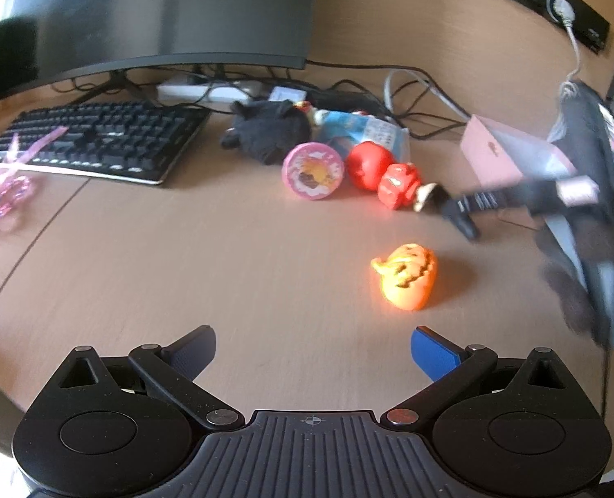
Estimate how far from the lens the orange pumpkin toy at (407, 276) is. Answer in cm. Round it. Just the number.
22
the power strip at (204, 91) further than 100 centimetres from cam
Return a boolean.
False
Estimate, in the real 3D scene, the distance from the black keyboard at (98, 140) to the monitor at (147, 25). Answer in cm. Round it. Just the number.
19
Can you tell how far the spot at (142, 119) is from the camera? Answer in cm. Round it. Just the number.
31
Any idea how far the orange pumpkin toy at (407, 276) is from the spot at (249, 267)? Answer in cm. Round it. Just the number.
12
Let me know the depth of the monitor at (147, 25). Answer in cm. Round it. Just the number.
31
Is the spot at (176, 217) less than 10 centimetres away from where the picture was taken? Return a boolean.
False
